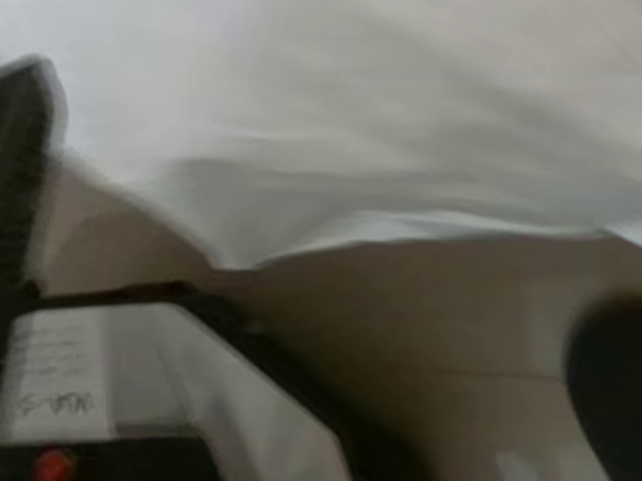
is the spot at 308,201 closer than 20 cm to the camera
No
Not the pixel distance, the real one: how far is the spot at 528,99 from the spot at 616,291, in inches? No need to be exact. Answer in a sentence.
Going straight from the spot at 528,99 to the spot at 616,291 covers 25 in.
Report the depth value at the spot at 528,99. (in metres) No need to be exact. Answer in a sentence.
The range from the camera to the spot at 528,99 is 0.30 m.
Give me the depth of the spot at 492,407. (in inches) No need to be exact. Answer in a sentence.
The estimated depth of the spot at 492,407 from the camera is 37 in.
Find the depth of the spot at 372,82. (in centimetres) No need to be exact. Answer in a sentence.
The estimated depth of the spot at 372,82 from the camera is 32 cm.
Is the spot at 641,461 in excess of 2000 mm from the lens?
No
